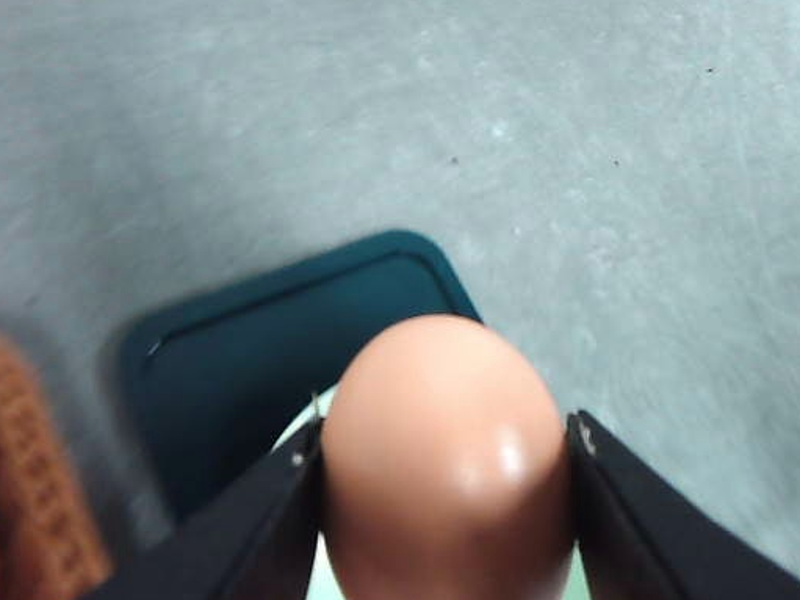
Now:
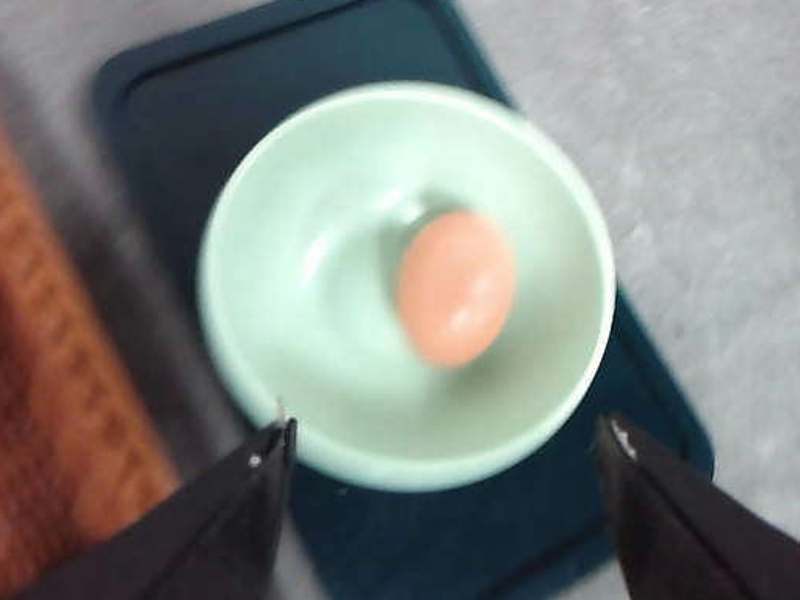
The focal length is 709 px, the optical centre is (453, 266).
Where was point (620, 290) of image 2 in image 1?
hidden
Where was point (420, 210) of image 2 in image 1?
hidden
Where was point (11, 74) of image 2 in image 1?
[43, 335]
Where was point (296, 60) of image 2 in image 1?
[309, 317]
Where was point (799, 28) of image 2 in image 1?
[737, 282]
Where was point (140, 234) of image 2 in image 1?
[156, 492]
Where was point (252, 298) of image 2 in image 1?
hidden
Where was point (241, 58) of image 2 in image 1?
[260, 316]
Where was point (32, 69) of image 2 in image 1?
[63, 330]
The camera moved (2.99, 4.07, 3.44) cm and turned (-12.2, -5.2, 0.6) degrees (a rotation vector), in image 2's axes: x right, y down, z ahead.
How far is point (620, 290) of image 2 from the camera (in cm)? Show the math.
In image 1: hidden, so can't triangulate
Depth by eye ≈ 30.8 cm
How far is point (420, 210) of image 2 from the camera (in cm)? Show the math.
In image 1: hidden, so can't triangulate
Depth by eye ≈ 28.5 cm
